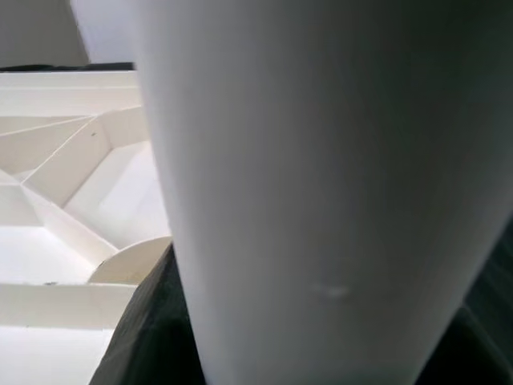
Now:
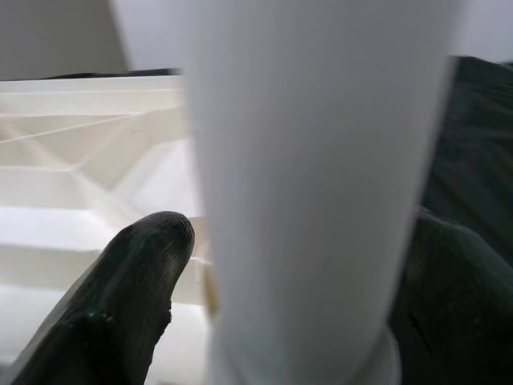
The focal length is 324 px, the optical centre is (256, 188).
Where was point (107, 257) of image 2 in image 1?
on the gripper
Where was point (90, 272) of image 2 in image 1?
on the gripper
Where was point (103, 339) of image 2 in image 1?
out of view
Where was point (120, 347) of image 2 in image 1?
out of view
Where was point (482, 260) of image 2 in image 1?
on the gripper
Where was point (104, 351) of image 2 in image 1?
out of view
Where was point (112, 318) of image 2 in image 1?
out of view
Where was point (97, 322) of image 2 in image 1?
out of view
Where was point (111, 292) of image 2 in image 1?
on the gripper
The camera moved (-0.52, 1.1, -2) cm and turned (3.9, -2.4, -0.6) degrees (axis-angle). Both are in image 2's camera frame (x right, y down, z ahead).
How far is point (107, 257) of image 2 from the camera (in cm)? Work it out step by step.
Match in image 1: it moves with the camera, so can't triangulate
Depth ≈ 6.6 cm
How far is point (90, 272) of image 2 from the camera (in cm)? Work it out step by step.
Match in image 1: it moves with the camera, so can't triangulate
Depth ≈ 6.3 cm
